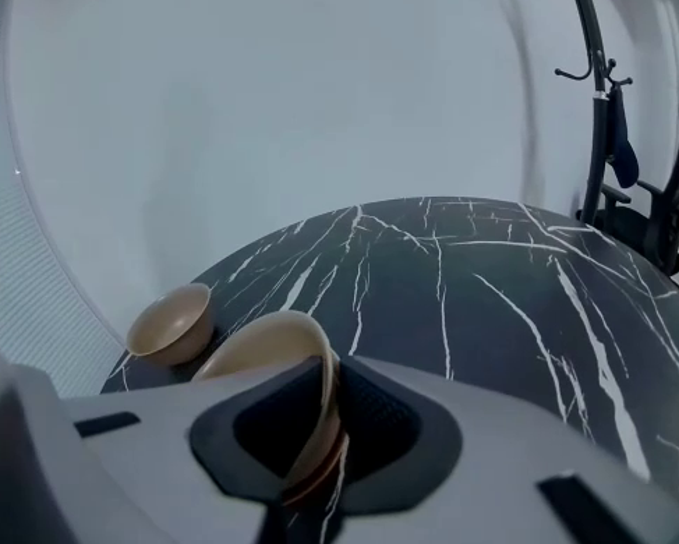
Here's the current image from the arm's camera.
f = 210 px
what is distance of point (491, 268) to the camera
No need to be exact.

Depth: 23 cm.

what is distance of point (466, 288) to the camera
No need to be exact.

Depth: 22 cm.

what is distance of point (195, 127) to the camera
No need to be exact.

Depth: 52 cm.

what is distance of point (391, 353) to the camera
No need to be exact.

Depth: 18 cm.

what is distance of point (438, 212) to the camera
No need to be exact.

Depth: 39 cm.

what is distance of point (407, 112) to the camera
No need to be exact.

Depth: 55 cm.

